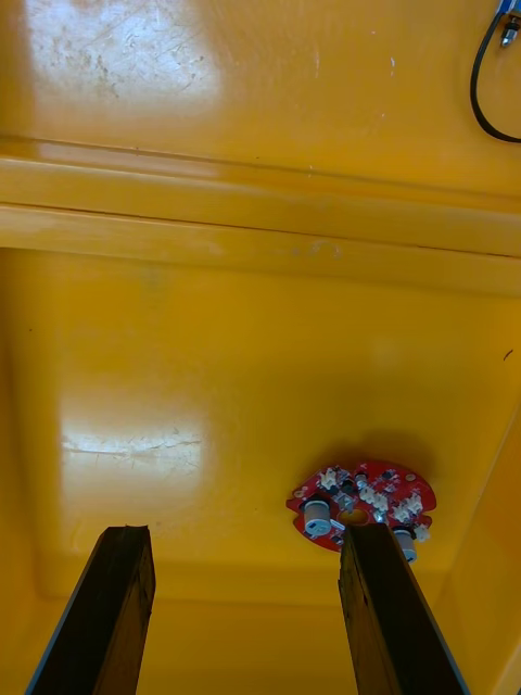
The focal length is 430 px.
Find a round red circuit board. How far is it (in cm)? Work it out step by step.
Pixel: (393, 495)
Edges: (296, 513), (434, 495)
Size in pixels = √((434 − 296)² + (513 − 495)²) = 139 px
Actual size ≈ 8.7 cm
Depth = focal length × actual size / size in pixels = 430 × 8.7 / 139 = 26.9 cm
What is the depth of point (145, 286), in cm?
22.2
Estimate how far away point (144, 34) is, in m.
0.181
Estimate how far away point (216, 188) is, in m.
0.145
